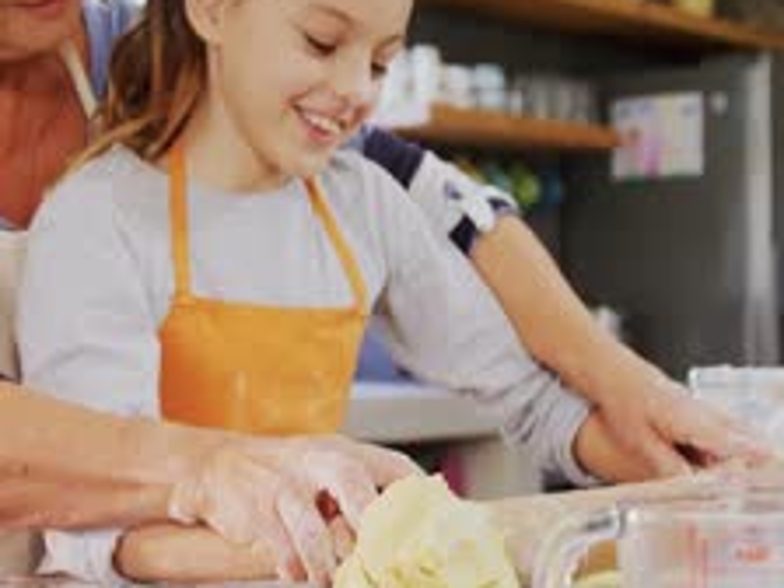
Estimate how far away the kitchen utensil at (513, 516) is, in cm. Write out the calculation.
Edge pixels: (120, 541), (760, 474)
Real size ≈ 37.8 cm
Apparent size = sqrt((760 - 120)^2 + (541 - 474)^2) = 643 px
Focal length ≈ 1840 px
Depth = focal length * real size / apparent size = 1840 * 37.8 / 643 = 108.2 cm
